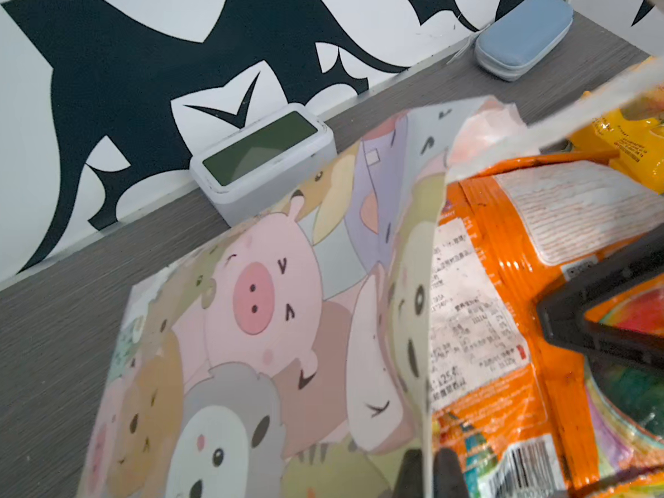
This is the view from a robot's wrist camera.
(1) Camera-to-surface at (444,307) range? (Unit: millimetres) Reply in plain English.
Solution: Maybe 127 mm.
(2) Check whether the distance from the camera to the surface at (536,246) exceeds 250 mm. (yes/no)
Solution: no
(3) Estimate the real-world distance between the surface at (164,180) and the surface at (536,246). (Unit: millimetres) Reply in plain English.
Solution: Roughly 442 mm in a straight line.
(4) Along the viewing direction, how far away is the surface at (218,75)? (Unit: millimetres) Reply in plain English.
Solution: About 438 mm.
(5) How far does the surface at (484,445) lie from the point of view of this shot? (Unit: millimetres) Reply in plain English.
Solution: Somewhere near 109 mm.
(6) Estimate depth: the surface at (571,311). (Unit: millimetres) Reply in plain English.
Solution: It's about 112 mm away.
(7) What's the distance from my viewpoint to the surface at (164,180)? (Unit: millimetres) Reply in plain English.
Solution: 480 mm, roughly.
